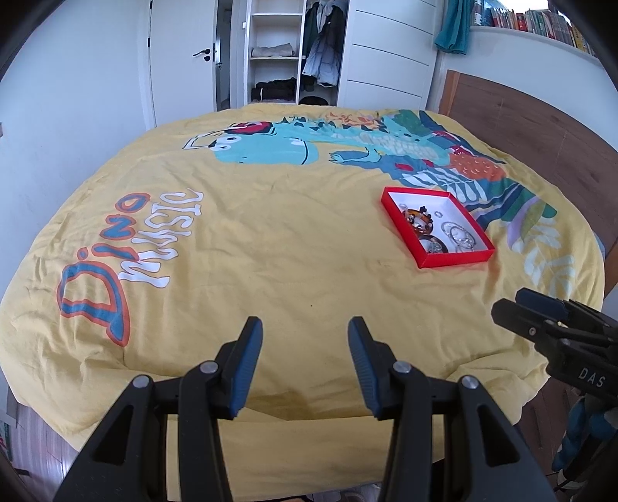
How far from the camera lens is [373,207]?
488mm

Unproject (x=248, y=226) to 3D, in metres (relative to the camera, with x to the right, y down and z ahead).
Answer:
(-0.104, -0.060, 0.417)

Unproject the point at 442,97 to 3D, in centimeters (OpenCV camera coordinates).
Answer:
(98.0, -117.1, 120.1)

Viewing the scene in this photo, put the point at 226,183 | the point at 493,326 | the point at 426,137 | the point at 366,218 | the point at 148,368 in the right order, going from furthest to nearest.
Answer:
the point at 426,137
the point at 226,183
the point at 366,218
the point at 493,326
the point at 148,368

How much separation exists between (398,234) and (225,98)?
6.507 ft

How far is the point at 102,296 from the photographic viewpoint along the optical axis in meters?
0.265

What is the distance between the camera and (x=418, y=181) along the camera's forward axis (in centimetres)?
58.9

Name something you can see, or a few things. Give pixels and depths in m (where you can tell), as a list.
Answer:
- white door (181,61)
- yellow dinosaur bedspread (270,239): 0.395 m
- open wardrobe (285,53)
- wooden headboard (540,127)

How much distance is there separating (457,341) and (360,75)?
68.91 inches

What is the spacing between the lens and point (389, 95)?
1386mm

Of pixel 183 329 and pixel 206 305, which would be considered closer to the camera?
pixel 183 329

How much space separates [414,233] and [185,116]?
218.3cm

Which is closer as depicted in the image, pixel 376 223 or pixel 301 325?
pixel 301 325

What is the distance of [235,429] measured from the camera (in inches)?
6.64

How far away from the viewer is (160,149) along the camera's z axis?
0.691 m

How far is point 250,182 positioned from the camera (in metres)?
0.521

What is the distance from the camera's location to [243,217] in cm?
43.6

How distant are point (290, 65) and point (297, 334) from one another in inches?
80.78
